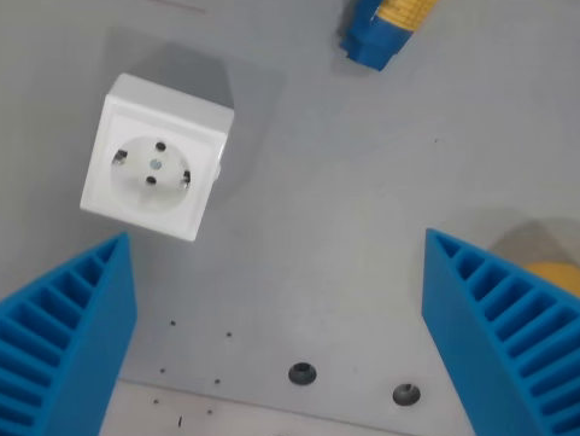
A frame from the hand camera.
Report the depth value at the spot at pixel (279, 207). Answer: 16.6 inches.
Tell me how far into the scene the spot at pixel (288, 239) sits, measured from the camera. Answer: 16.9 inches.
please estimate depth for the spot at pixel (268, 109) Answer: 15.7 inches.
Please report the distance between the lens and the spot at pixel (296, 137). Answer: 16.0 inches.
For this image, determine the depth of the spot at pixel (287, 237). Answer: 16.9 inches.
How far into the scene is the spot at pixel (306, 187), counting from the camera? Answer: 16.4 inches.
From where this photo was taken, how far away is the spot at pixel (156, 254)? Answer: 17.0 inches.
